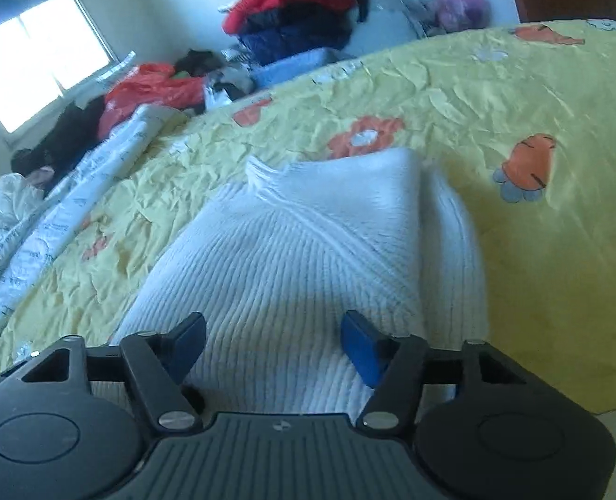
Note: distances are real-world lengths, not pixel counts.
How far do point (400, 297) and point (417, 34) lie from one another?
1805 millimetres

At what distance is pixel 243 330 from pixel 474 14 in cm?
206.5

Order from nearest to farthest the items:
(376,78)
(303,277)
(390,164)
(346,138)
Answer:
(303,277) → (390,164) → (346,138) → (376,78)

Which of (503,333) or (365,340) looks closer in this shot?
(365,340)

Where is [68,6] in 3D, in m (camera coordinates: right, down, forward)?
(-1.738, -1.806, 1.599)

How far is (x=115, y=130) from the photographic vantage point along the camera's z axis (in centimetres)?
76.9

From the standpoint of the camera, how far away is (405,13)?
140.6 cm

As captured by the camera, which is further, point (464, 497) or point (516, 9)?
point (516, 9)

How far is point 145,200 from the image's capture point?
19.86 inches

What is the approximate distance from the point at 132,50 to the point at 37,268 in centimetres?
243.2

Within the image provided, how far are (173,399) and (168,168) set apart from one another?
1.869 feet

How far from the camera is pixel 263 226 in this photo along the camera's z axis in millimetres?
224

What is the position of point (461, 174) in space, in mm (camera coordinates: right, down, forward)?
(131, -62, 268)

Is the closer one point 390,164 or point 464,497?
point 464,497

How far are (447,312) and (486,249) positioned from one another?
88 millimetres

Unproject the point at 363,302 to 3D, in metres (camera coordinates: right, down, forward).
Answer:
(0.022, 0.021, 0.136)

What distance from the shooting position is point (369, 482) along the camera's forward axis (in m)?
0.045

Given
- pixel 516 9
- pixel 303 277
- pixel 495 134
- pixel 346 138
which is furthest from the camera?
pixel 516 9

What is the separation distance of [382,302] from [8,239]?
0.760 m

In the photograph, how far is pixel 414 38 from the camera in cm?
143.2

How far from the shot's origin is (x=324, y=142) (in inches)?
16.33

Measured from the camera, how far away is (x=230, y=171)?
0.465 m

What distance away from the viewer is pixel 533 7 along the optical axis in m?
1.328
